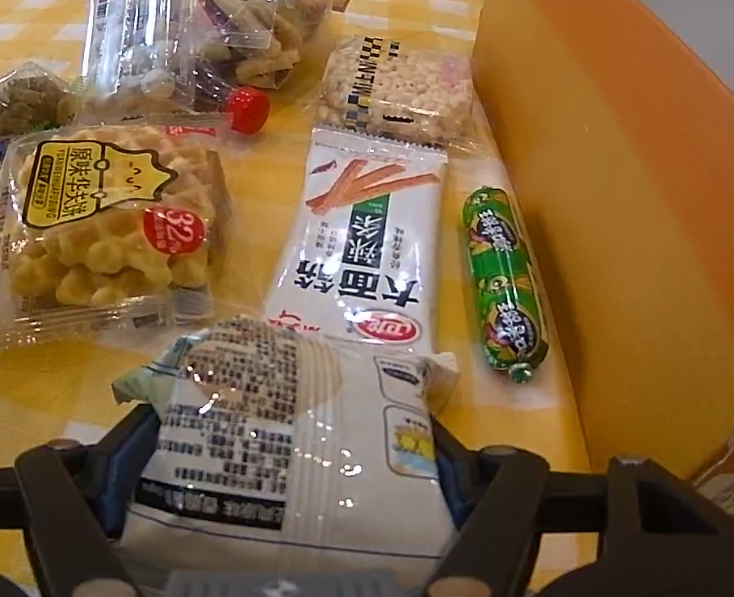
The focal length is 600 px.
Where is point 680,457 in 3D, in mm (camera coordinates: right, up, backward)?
(83, -42, -140)

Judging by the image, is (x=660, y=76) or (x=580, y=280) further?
(x=580, y=280)

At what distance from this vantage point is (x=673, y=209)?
0.151 metres

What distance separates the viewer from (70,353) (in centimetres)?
18.2

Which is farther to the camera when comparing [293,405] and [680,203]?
[680,203]

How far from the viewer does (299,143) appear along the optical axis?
10.95 inches

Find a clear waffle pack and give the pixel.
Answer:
(106, 233)

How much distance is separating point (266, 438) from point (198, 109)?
206 mm

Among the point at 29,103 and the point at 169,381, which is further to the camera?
the point at 29,103

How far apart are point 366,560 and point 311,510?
0.47 inches

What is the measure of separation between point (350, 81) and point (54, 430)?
0.684 ft

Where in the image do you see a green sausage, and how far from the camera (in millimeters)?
(502, 288), 205 millimeters

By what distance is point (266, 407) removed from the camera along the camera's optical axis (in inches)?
3.95

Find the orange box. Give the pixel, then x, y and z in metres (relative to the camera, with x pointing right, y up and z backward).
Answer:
[656, 153], at (0.086, 0.041, -0.159)

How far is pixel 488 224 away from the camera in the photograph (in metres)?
0.227

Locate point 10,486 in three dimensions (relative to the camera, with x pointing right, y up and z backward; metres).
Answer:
(-0.053, -0.030, -0.078)

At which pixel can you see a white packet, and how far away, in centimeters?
(284, 435), 9.8 centimeters

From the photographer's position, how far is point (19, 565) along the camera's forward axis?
0.130 metres

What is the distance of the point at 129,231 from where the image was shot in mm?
182

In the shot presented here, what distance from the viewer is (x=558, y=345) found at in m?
0.215

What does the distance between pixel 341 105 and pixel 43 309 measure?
16.5 cm
